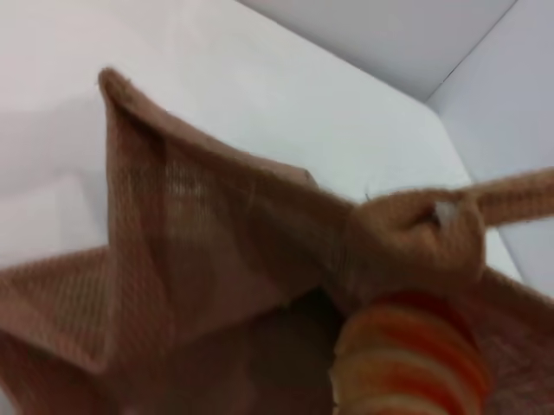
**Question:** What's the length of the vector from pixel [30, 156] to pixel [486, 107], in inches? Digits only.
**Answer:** 22.7

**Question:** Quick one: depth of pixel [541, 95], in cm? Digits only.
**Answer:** 62.1

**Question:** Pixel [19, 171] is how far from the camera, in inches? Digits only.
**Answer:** 11.6

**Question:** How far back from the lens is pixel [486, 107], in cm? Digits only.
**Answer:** 69.6

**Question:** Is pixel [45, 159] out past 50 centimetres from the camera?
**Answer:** No.

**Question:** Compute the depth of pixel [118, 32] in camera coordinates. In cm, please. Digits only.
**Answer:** 44.1

